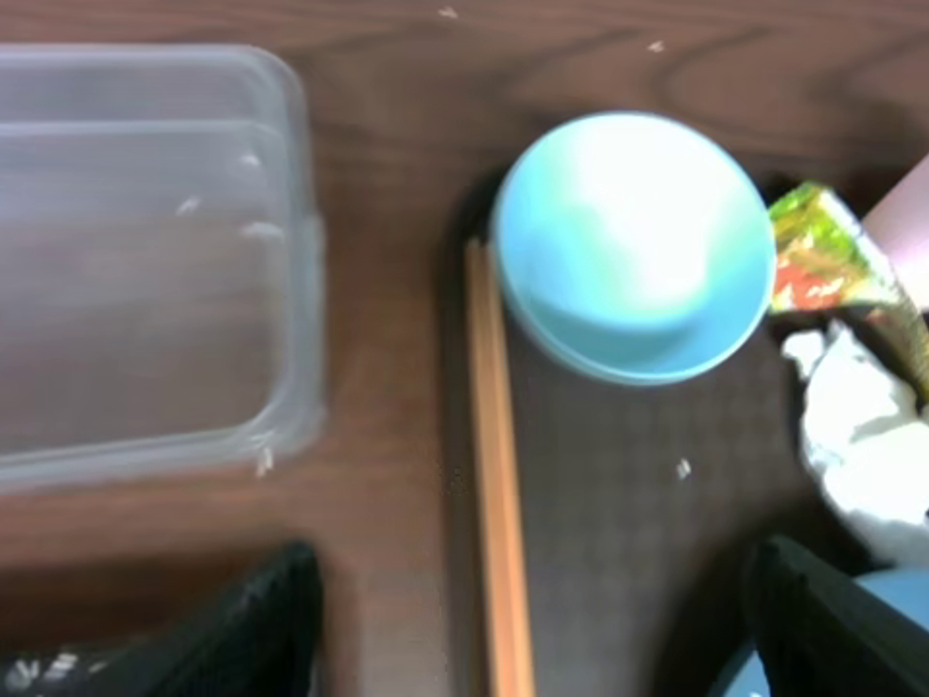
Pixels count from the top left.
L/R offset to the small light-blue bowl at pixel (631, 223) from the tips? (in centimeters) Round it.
5 cm to the right
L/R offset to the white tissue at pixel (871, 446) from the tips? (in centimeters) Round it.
15 cm to the right
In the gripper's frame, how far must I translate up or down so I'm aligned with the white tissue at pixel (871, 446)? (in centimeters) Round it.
9 cm down
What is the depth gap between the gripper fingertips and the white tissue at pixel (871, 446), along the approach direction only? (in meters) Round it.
roughly 0.16 m
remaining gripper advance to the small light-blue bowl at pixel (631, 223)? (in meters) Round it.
roughly 0.23 m
